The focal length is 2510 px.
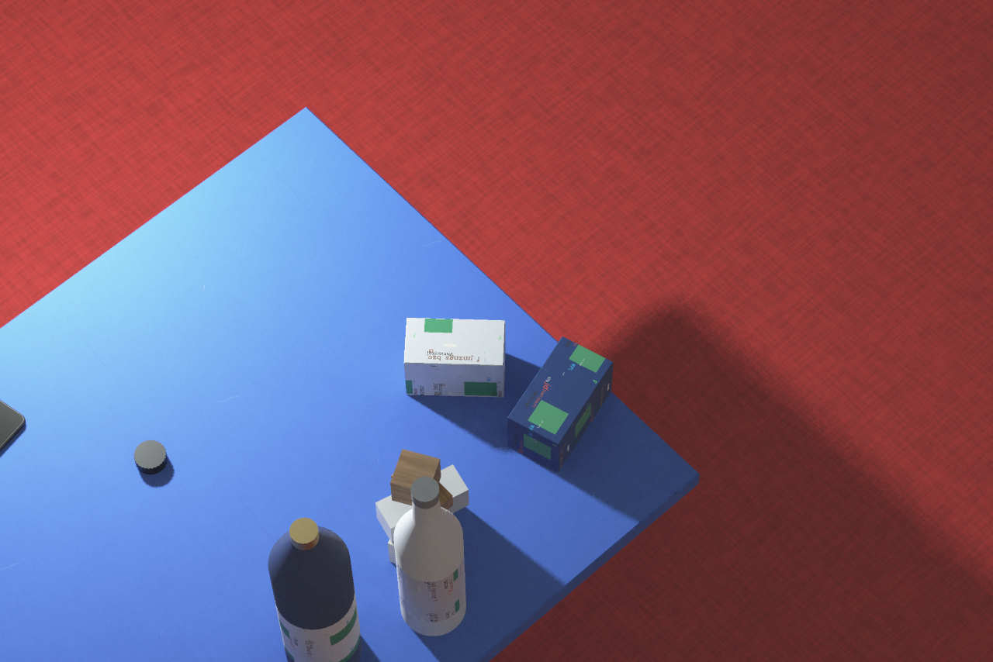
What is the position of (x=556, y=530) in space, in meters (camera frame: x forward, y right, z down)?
(2.950, 0.071, 0.235)

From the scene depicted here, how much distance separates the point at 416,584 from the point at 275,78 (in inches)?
57.93

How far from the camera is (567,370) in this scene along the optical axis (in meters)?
2.975

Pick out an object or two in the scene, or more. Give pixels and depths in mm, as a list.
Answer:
- block [411,471]: 2811 mm
- bottle [315,594]: 2651 mm

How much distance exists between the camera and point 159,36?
4085mm

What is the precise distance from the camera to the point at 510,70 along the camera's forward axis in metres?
4.046

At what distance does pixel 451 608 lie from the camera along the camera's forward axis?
9.298ft

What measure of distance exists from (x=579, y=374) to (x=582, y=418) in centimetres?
5.2

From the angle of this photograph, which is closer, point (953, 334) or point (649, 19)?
point (953, 334)

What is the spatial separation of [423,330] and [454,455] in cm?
15.4

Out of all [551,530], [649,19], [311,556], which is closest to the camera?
[311,556]

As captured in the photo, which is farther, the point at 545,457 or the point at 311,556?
the point at 545,457

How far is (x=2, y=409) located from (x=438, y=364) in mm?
533

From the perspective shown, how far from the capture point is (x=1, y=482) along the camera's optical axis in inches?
117.62

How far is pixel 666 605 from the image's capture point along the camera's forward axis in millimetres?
3570

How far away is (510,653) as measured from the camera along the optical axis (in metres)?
3.535

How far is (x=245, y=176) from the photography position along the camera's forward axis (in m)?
3.206

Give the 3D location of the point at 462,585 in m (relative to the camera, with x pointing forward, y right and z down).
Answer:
(2.823, -0.038, 0.287)
